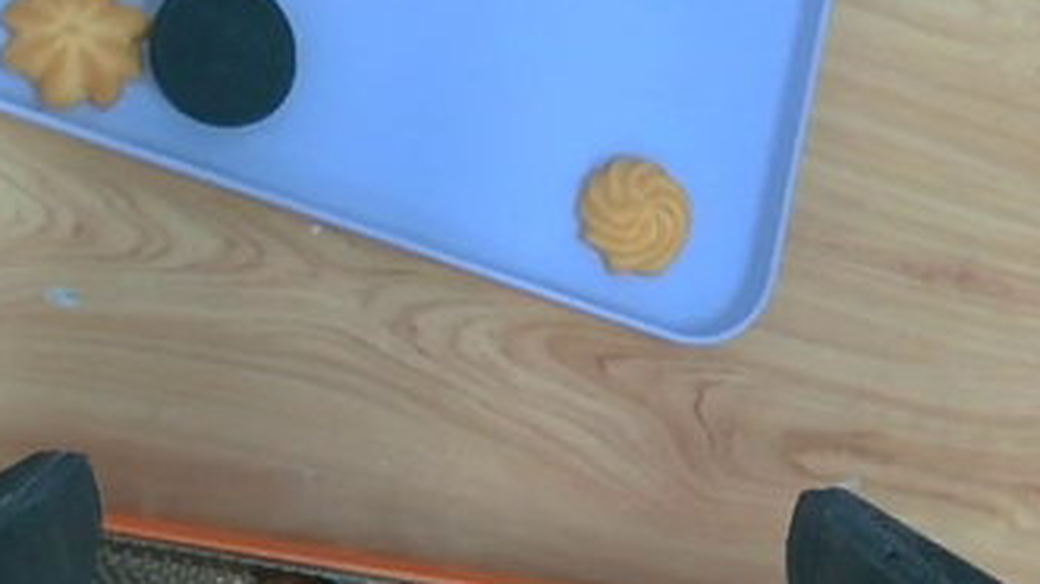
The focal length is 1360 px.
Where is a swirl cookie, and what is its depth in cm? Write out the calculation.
Pixel: (636, 211)
Endpoints: (634, 158), (634, 271)
Size in pixels = 271 - 158 = 113 px
Physical size: about 3.9 cm
Distance from the camera = focal length * physical size / size in pixels = 1360 * 3.9 / 113 = 46.9 cm
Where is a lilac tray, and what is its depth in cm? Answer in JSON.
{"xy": [551, 17], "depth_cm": 47.4}
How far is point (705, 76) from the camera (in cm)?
49.6
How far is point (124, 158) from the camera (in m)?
0.42
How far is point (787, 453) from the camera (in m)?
0.50
